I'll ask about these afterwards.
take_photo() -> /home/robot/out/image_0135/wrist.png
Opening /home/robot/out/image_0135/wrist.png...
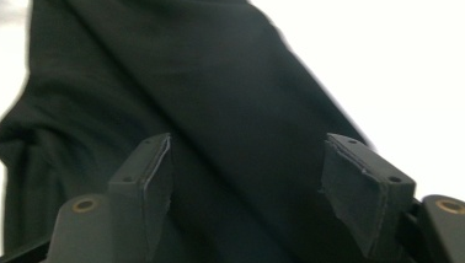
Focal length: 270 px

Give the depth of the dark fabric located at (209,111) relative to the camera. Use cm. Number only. 16.2
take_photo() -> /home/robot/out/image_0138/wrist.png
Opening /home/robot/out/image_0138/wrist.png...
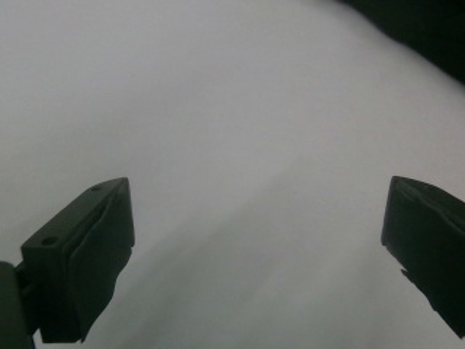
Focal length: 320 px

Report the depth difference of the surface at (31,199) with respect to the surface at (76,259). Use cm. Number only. 6.6
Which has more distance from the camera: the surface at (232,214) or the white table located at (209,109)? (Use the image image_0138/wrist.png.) white table located at (209,109)
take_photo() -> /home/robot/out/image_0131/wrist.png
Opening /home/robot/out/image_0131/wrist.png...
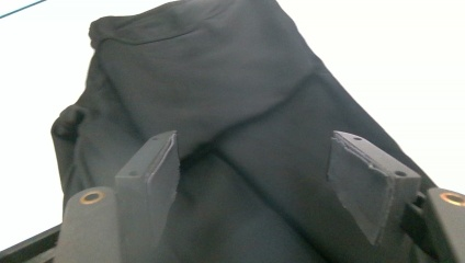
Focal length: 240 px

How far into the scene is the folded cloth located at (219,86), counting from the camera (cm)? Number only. 17.5
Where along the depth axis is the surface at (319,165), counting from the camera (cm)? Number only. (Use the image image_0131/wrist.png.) 12.7
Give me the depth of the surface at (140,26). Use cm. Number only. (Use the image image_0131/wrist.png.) 23.0
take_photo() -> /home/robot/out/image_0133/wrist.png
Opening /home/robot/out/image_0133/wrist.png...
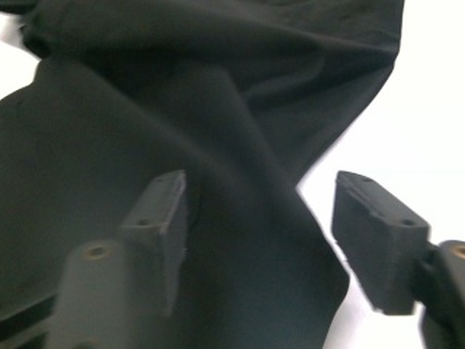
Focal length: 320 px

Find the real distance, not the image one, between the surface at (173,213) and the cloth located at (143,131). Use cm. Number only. 8.6
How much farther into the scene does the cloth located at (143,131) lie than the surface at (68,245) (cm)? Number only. 3.7
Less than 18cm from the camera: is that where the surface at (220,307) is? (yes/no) Yes
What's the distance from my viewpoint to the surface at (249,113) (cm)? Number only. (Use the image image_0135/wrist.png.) 16.1
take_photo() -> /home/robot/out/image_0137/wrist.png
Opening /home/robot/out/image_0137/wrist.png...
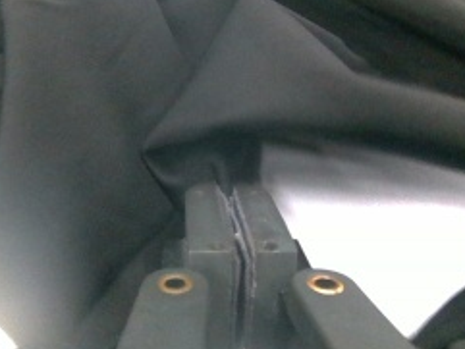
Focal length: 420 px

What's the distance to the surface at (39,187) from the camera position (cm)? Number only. 10.1
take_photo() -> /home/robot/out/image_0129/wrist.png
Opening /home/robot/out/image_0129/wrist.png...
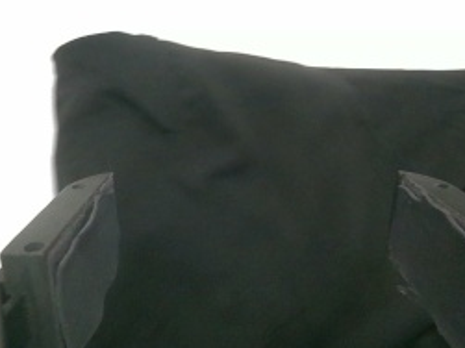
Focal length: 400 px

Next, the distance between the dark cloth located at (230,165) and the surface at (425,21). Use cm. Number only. 22.8
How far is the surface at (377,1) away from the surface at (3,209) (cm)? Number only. 29.6
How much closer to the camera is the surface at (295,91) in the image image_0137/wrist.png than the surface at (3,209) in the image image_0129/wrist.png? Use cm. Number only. 2.9
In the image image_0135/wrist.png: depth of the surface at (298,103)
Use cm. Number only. 16.2
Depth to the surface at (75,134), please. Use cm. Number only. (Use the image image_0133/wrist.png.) 15.7
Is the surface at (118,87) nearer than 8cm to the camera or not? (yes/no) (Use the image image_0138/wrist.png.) No
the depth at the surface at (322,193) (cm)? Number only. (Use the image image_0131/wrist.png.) 11.3
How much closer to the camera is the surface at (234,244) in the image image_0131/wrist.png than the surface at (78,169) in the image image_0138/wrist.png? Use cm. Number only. 4.2
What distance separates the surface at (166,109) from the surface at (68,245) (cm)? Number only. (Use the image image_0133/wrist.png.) 8.2
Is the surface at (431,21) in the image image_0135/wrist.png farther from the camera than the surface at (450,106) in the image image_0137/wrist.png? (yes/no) Yes
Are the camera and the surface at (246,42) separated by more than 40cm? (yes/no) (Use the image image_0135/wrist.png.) No
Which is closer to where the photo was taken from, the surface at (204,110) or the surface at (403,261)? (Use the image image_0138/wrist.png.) surface at (403,261)
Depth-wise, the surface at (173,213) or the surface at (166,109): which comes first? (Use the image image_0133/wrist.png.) surface at (173,213)
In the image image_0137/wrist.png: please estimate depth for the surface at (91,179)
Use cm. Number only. 10.8
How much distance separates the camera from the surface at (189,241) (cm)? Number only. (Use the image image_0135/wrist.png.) 12.6
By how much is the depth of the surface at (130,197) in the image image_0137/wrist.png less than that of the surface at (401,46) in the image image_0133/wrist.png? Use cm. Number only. 10.4
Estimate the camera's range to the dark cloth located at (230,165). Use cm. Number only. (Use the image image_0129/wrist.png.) 19.1
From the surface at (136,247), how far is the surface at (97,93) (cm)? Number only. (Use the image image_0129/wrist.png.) 7.7
